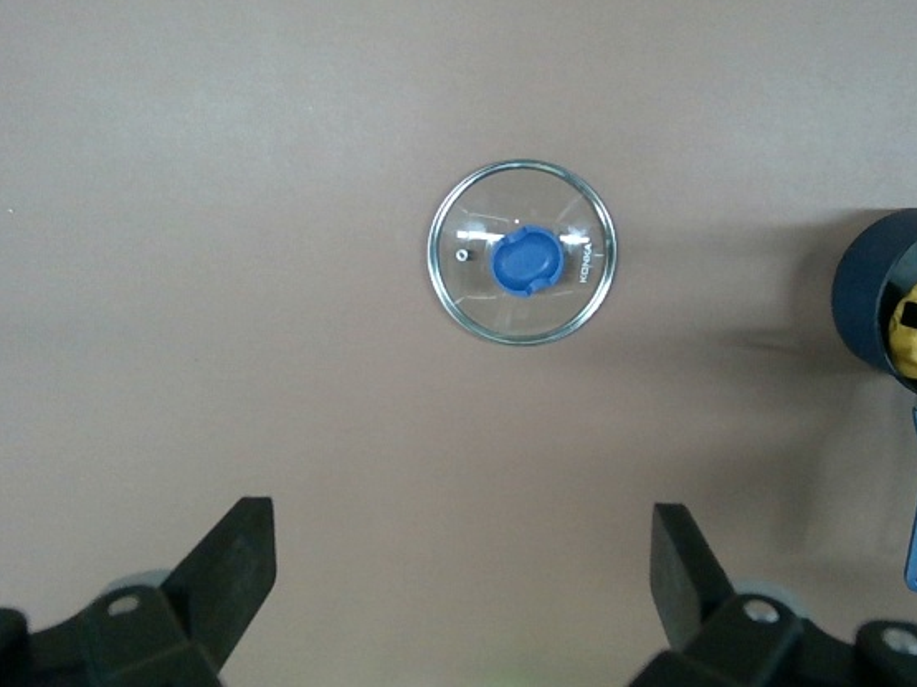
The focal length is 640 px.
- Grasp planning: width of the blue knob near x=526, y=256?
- 6.5 centimeters.
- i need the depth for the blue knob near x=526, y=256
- 55.1 centimeters.
